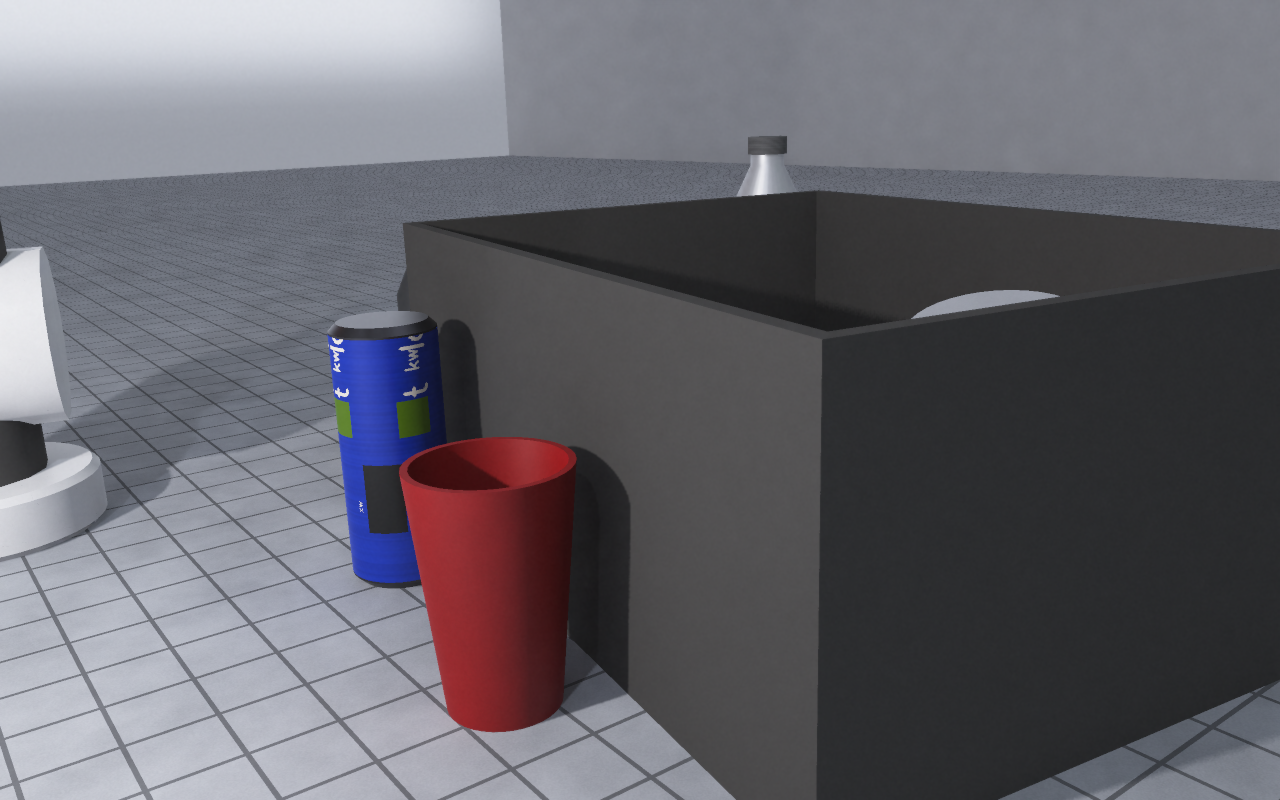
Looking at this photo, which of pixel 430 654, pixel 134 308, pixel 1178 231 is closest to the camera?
pixel 430 654

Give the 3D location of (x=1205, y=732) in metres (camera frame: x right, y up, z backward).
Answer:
(0.211, -0.124, -0.405)

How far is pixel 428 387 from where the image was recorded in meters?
0.531

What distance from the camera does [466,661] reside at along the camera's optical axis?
0.411m

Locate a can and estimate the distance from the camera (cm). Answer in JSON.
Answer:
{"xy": [384, 431], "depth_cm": 52.4}

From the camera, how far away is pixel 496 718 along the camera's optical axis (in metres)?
0.418

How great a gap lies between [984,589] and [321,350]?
0.888 meters

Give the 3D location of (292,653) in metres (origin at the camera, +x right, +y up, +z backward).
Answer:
(-0.156, -0.114, -0.487)

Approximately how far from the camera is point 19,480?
0.624 meters

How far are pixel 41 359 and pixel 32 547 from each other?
10.6 centimetres

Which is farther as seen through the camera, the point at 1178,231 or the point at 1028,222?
the point at 1028,222

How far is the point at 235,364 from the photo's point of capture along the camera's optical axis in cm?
106.0

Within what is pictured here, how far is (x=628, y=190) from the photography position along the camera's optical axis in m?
3.057

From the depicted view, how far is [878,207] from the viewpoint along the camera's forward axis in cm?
70.3

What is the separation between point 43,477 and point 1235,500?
0.609 metres

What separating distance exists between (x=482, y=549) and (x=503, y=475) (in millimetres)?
61

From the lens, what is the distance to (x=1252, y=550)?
410mm

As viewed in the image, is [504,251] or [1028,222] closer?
[504,251]
